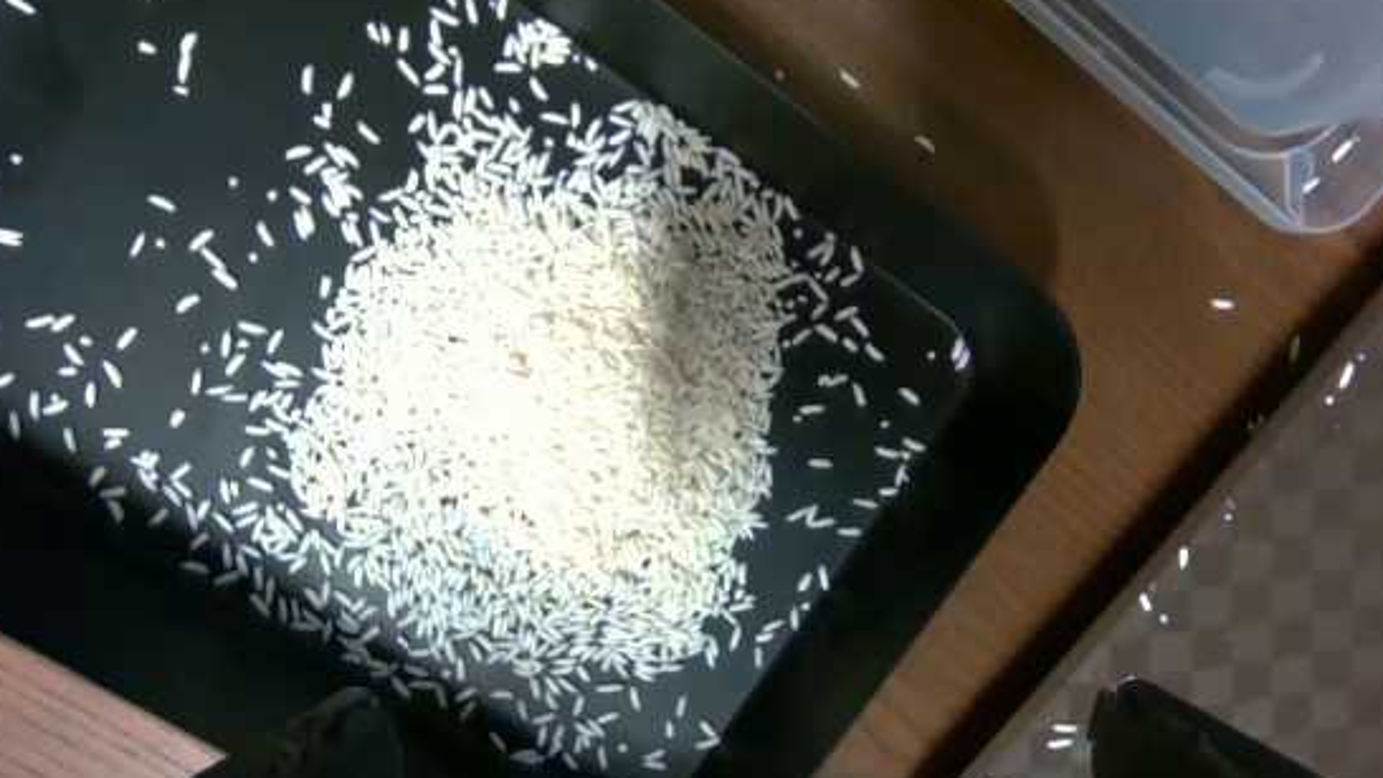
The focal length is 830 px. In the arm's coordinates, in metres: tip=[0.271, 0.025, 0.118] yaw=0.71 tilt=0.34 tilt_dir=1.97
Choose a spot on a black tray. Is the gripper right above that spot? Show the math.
Black tray: at (59, 576)
Going straight down, the gripper lands at: (685, 507)
Error right in the image ≈ -0.149 m
Error up in the image ≈ -0.013 m
Image right, in the arm's axes = (cos(yaw), sin(yaw)) = (cos(0.71), sin(0.71)) = (0.758, 0.652)
Image up, in the arm's axes = (-sin(yaw), cos(yaw)) = (-0.652, 0.758)
Move = error right × image right + error up × image up = -0.149 × (0.758, 0.652) + (-0.013) × (-0.652, 0.758) = (-0.104, -0.107) m
Target = tip + move = (0.271, 0.025) + (-0.104, -0.107) = (0.167, -0.082) m
Length of the move = √((-0.104)² + (-0.107)²) = 0.149 m
Lined up (within 0.02 m)? 0.149 ≥ 0.02, so no
